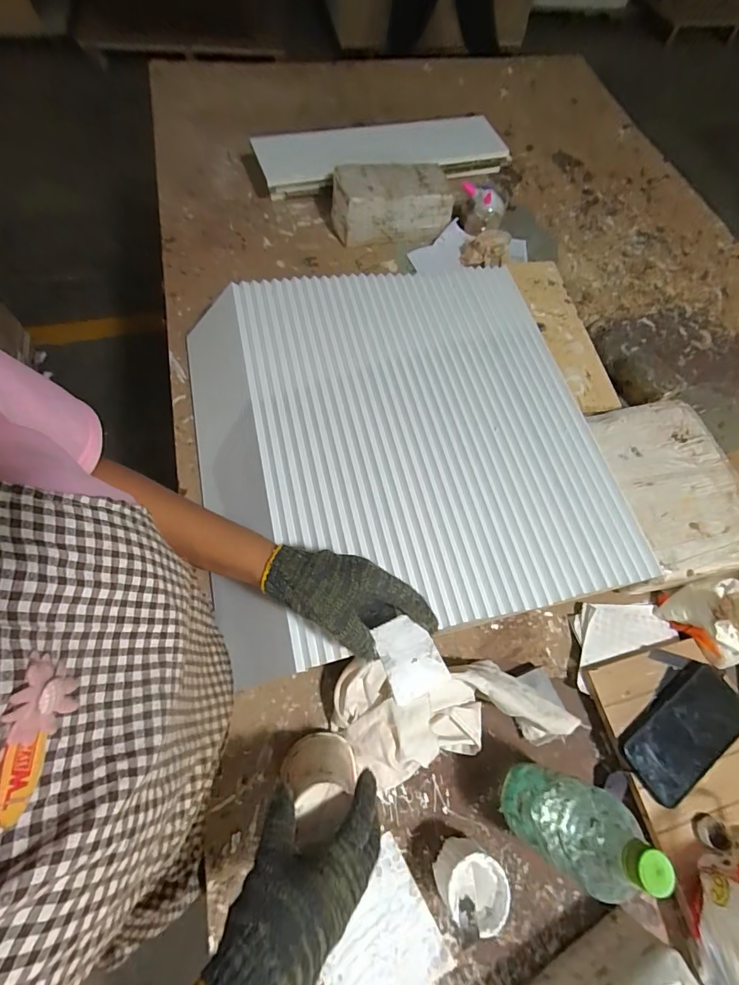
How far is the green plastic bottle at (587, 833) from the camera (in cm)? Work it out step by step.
Edges: (508, 769), (666, 899)
Physical size parallel to the image plane ≈ 20.1 cm
Apparent size = √((666 − 508)² + (899 − 769)²) = 205 px
Focal length ≈ 420 px
Distance from the camera = focal length × physical size / apparent size = 420 × 20.1 / 205 = 41.2 cm
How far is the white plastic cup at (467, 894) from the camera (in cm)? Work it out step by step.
Edges: (450, 836), (497, 936)
Physical size parallel to the image plane ≈ 11.5 cm
Apparent size = √((497 − 450)² + (936 − 836)²) = 110 px
Distance from the camera = focal length × physical size / apparent size = 420 × 11.5 / 110 = 43.9 cm
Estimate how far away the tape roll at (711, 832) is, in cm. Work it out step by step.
Edges: (694, 815), (729, 850)
Physical size parallel to the image plane ≈ 5.5 cm
Apparent size = √((729 − 694)² + (850 − 815)²) = 49 px
Distance from the camera = focal length × physical size / apparent size = 420 × 5.5 / 49 = 47.1 cm
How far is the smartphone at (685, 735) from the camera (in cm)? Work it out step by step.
Edges: (727, 682), (639, 780)
Physical size parallel to the image plane ≈ 16.2 cm
Apparent size = √((727 − 639)² + (780 − 682)²) = 132 px
Distance from the camera = focal length × physical size / apparent size = 420 × 16.2 / 132 = 51.5 cm
